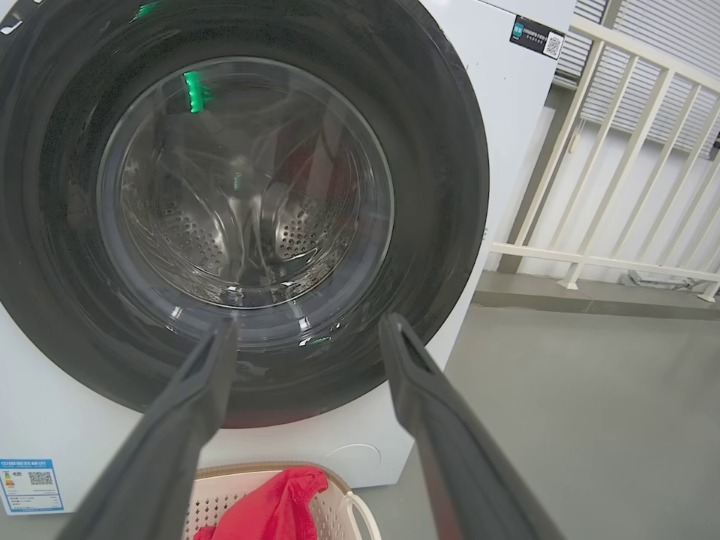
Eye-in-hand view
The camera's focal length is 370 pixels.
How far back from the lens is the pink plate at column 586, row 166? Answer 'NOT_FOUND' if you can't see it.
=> NOT_FOUND
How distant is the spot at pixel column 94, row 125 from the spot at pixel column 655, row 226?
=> about 63.1 inches
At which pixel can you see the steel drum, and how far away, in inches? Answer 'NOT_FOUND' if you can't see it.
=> column 192, row 232, 14.1 inches
